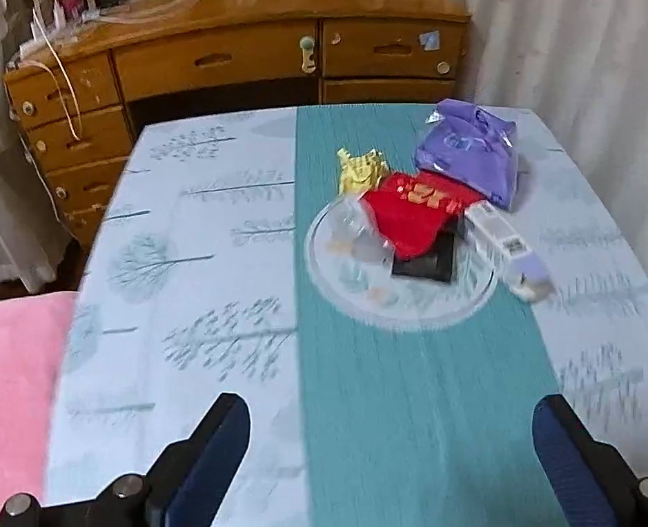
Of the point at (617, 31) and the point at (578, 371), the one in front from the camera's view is the point at (578, 371).
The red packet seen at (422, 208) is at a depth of 16.2 in.
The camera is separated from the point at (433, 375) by 13.6 in.
